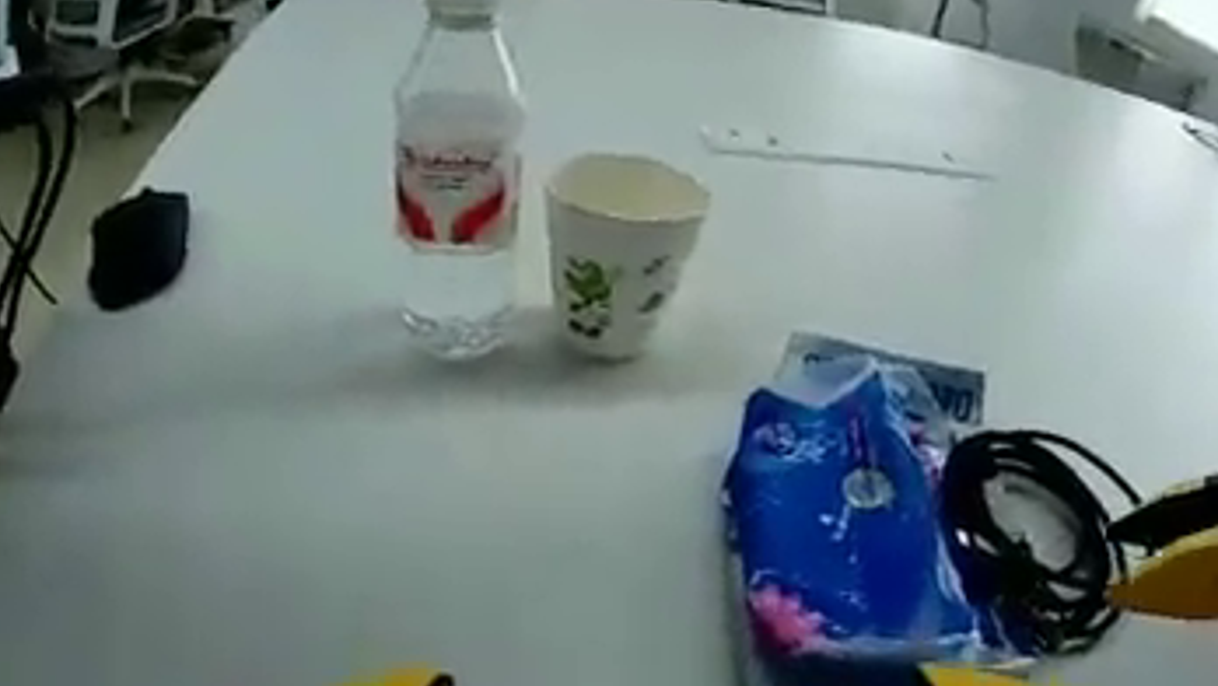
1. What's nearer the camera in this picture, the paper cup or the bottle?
The bottle.
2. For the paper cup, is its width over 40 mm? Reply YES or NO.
YES.
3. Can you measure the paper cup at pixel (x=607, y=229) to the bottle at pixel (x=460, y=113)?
Approximately 76 mm.
